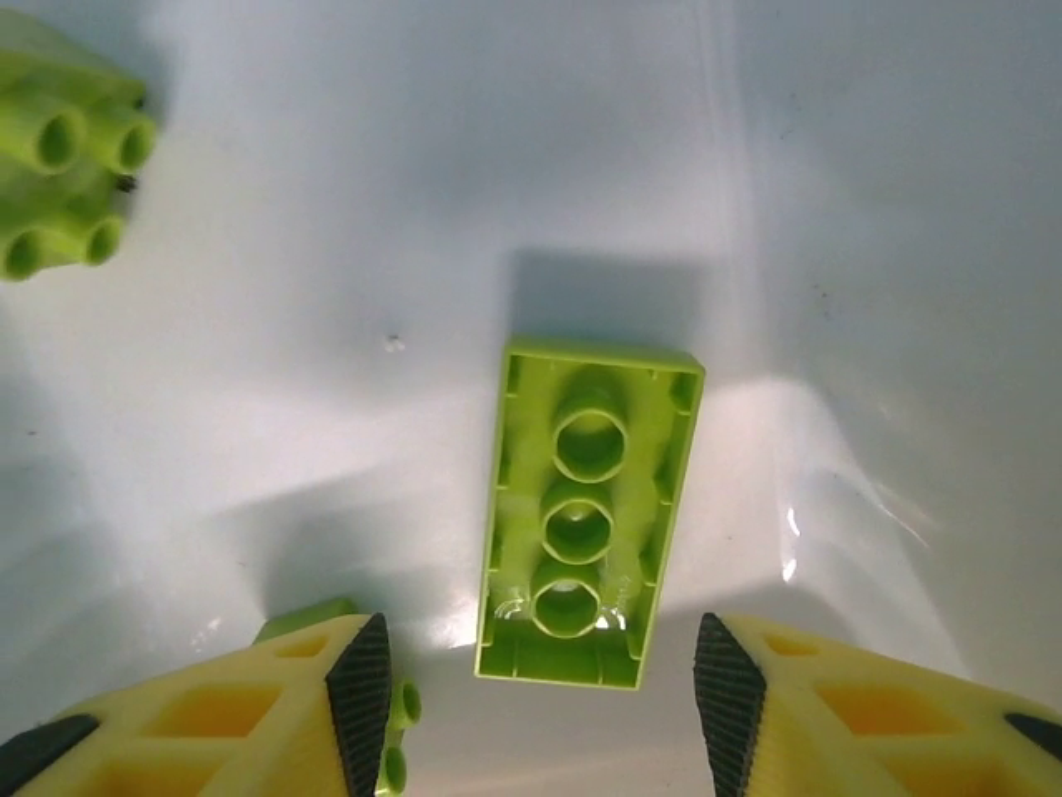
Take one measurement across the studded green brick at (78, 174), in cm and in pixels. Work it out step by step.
Physical size ≈ 3.1 cm
Edges: (78, 45), (78, 264)
Size in pixels = 264 − 45 = 219 px
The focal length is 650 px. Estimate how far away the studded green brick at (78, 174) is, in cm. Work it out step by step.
Distance from the camera = focal length × physical size / size in pixels = 650 × 3.1 / 219 = 9.2 cm
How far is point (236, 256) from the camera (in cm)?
10.9
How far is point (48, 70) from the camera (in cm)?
8.2
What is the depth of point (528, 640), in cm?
12.5
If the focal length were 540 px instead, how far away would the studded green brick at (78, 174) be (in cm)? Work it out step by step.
Distance from the camera = focal length × physical size / size in pixels = 540 × 3.1 / 219 = 7.6 cm
